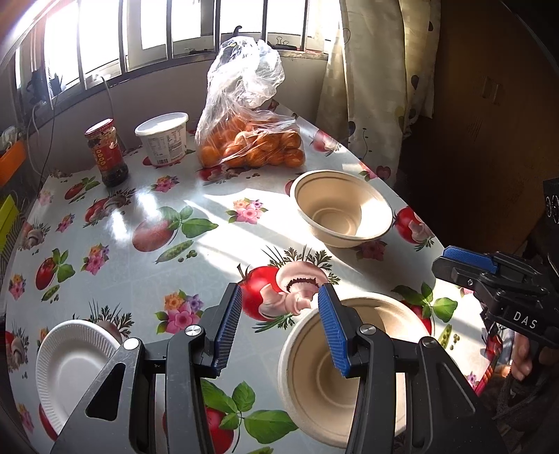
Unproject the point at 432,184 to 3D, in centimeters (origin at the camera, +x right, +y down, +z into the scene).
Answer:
(69.4, -22.5, 76.4)

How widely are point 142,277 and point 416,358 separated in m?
0.275

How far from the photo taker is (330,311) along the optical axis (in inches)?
3.63

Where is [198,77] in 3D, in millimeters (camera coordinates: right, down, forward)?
(-228, -453, 466)

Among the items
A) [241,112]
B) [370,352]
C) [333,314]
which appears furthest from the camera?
[241,112]

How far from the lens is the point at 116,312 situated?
189 millimetres

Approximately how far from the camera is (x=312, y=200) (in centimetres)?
29.2

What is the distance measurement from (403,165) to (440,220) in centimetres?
31.4

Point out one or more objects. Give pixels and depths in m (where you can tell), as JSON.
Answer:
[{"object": "white lidded tub", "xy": [164, 140], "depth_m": 0.347}, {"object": "white paper plate", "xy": [73, 363]}, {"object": "red-labelled jar", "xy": [108, 154], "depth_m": 0.299}]

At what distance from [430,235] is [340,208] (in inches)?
6.11

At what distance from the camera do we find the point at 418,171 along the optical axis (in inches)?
31.75

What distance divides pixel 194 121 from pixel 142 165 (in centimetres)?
24.8

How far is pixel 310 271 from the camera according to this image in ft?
0.803

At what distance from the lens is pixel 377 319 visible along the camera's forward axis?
16.7cm

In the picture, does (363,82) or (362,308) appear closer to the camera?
(362,308)

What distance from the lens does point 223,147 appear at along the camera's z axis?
361mm

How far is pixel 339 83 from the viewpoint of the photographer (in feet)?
1.787

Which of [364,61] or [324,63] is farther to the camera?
[324,63]
